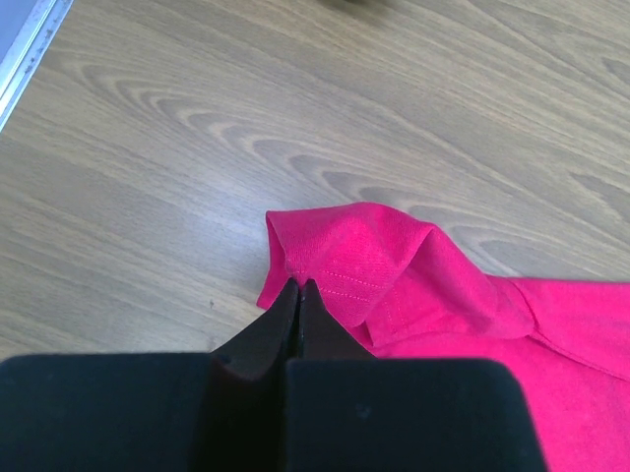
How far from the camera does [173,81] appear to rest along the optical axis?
248 mm

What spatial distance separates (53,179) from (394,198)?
8.55 inches

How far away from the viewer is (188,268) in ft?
0.795

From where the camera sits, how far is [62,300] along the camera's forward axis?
232 mm

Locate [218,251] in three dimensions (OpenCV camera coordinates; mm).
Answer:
(-64, 6, 245)

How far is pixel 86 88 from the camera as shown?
0.241 m

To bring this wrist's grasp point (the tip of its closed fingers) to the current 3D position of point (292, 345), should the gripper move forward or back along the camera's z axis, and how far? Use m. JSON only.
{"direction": "back", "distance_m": 0.059}

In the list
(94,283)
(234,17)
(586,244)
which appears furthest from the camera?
(586,244)

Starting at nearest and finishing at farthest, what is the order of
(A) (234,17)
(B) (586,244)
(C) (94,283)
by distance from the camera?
(C) (94,283) → (A) (234,17) → (B) (586,244)

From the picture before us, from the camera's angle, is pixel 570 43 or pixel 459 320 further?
pixel 570 43

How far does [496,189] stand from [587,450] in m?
0.190

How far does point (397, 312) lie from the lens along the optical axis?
247mm

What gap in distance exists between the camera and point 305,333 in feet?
0.295

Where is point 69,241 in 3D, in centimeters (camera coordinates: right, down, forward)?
(-15.3, 0.0, 23.5)

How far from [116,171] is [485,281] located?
0.799 feet

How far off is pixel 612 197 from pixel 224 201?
0.922 ft

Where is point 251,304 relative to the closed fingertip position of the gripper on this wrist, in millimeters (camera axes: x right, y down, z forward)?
(-36, 24, 96)

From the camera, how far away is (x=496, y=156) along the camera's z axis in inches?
10.75

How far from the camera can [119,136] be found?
0.795 feet

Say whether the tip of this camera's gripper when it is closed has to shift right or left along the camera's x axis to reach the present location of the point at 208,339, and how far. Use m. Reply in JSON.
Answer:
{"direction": "left", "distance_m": 0.063}

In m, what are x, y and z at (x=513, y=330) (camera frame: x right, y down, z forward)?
(0.128, 0.058, 0.250)

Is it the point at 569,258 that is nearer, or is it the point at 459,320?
the point at 459,320

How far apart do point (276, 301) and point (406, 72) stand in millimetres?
217

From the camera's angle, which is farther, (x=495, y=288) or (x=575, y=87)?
(x=575, y=87)

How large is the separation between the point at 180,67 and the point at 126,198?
0.092 meters

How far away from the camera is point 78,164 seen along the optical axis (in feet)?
0.781

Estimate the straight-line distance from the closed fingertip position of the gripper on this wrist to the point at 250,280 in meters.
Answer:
0.104
